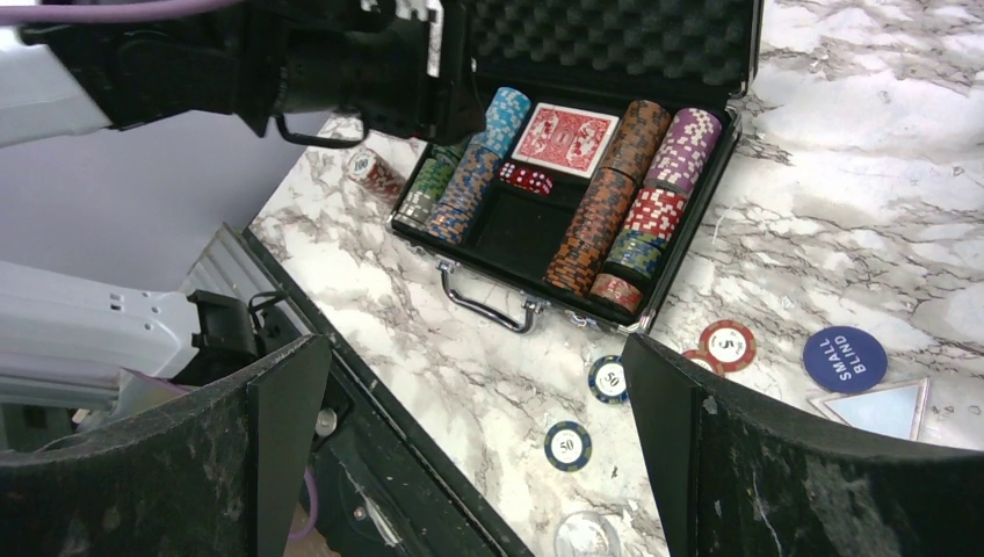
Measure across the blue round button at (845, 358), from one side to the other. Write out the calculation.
Physical span ≈ 4.7 cm
Opposite edges: (845, 326), (845, 393)
Span in pixels = 393 - 326 = 67 px
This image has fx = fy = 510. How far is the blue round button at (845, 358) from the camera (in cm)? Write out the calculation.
Distance from the camera = focal length · physical span / span in pixels = 510 · 4.7 / 67 = 35.8 cm
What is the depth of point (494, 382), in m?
0.463
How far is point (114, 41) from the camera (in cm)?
23.6
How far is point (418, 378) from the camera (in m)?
0.502
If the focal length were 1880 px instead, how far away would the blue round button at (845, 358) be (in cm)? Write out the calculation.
Distance from the camera = focal length · physical span / span in pixels = 1880 · 4.7 / 67 = 131.9 cm
